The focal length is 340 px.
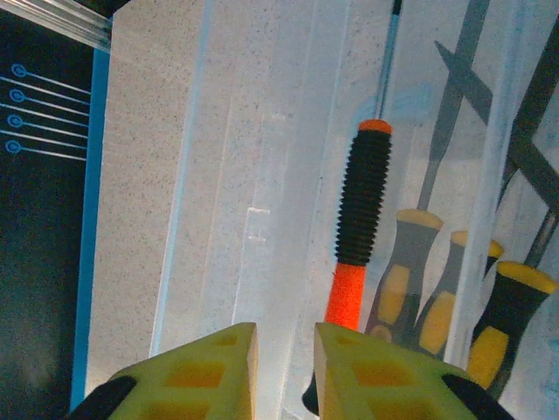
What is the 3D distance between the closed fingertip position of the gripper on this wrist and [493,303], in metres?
0.073

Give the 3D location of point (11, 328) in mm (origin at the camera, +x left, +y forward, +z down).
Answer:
(377, 475, 161)

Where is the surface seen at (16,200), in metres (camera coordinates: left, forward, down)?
(0.375, 0.480, -0.018)

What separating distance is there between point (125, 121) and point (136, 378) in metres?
0.463

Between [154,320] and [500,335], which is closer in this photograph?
[500,335]

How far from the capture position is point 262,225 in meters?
0.292

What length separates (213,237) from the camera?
0.330 meters

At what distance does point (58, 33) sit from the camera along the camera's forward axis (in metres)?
0.522

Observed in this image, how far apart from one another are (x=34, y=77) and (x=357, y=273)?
1.940 feet

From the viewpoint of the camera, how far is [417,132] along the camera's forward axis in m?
0.211

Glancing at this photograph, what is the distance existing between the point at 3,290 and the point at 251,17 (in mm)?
482

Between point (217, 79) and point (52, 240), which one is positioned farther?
point (52, 240)

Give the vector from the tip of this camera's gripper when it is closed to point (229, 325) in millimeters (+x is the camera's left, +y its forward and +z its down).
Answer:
(48, 215, 67)

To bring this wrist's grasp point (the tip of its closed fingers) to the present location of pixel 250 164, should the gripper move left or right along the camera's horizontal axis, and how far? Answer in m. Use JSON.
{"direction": "left", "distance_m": 0.029}

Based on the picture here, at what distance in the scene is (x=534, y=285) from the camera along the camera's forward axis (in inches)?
4.22

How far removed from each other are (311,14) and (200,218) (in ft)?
0.683

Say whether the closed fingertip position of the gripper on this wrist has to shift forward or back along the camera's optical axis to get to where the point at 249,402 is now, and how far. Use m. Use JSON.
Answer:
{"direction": "back", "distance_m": 0.021}

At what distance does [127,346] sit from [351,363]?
422 mm

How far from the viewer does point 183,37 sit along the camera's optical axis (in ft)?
1.266

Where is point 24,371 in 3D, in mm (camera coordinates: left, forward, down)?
(368, 485, 226)

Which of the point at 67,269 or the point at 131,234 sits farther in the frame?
the point at 67,269

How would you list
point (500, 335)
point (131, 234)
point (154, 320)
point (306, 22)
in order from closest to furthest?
point (500, 335)
point (306, 22)
point (154, 320)
point (131, 234)

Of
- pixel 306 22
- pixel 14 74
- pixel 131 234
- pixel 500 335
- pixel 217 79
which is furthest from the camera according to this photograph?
pixel 14 74

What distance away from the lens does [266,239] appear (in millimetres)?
287

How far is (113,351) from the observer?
43.7cm

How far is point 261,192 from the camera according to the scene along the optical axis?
0.294 meters

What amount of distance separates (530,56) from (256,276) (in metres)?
0.232
